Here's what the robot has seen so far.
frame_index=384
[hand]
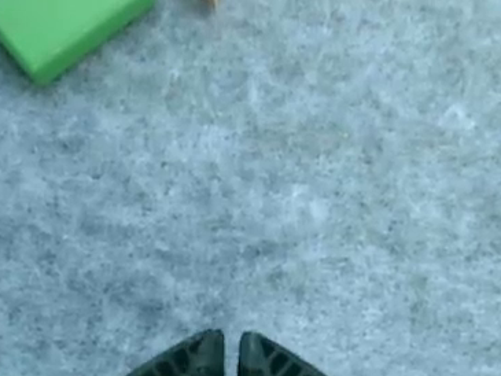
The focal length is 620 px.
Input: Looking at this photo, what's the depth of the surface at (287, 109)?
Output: 148 millimeters.
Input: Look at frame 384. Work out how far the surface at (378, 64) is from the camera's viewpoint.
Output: 151 millimeters.
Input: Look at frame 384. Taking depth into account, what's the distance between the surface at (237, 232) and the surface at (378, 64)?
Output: 53 millimeters.
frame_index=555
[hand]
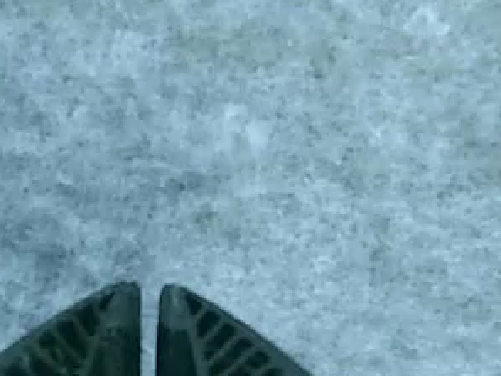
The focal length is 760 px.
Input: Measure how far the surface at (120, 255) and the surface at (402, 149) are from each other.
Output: 57 millimeters.
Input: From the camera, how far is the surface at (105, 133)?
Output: 140 millimeters.
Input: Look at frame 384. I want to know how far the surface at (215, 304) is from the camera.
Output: 138 millimeters.
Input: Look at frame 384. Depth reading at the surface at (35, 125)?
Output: 145 millimeters.
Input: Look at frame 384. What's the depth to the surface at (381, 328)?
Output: 138 millimeters.
